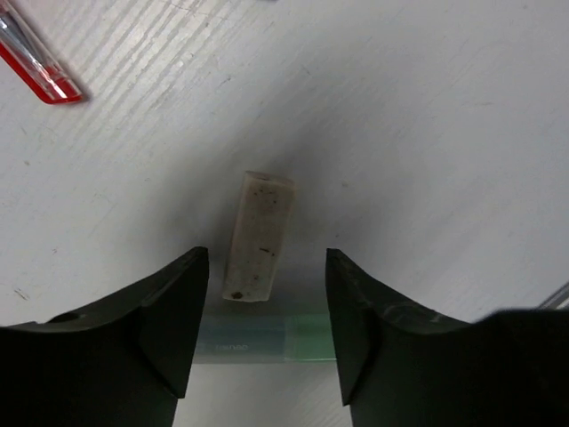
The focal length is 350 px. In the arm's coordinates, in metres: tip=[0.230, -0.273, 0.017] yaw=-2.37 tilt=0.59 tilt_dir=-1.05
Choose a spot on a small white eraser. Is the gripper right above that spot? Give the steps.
Small white eraser: pixel (258, 233)
Where the gripper would land: (265, 256)
Gap right in the picture ~ -0.004 m
Gap up in the picture ~ 0.012 m
Picture right, in the arm's axes = (cos(yaw), sin(yaw)) = (cos(-2.37), sin(-2.37)) = (-0.717, -0.697)
Picture up, in the arm's axes = (-sin(yaw), cos(yaw)) = (0.697, -0.717)
Move = gap right * picture right + gap up * picture up = -0.004 * (-0.717, -0.697) + 0.012 * (0.697, -0.717) = (0.011, -0.006) m
Goal = tip + move = (0.230, -0.273) + (0.011, -0.006) = (0.241, -0.279) m
Distance to move = sqrt(0.011**2 + (-0.006)**2) = 0.013 m
Lined up (within 0.02 m)? 0.013 < 0.02, so yes
